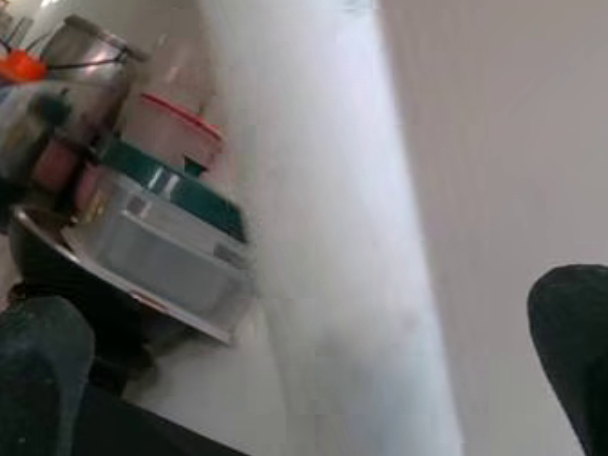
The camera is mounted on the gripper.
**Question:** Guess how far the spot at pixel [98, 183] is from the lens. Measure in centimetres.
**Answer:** 117.9 cm

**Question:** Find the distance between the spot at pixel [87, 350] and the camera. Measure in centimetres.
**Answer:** 9.9 cm

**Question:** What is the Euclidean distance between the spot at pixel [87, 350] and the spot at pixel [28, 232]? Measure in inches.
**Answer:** 41.2 in

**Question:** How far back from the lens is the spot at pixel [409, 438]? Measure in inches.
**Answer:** 3.6 in

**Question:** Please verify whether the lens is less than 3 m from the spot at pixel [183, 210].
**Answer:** yes

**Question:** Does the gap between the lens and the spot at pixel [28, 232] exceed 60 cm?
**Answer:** yes

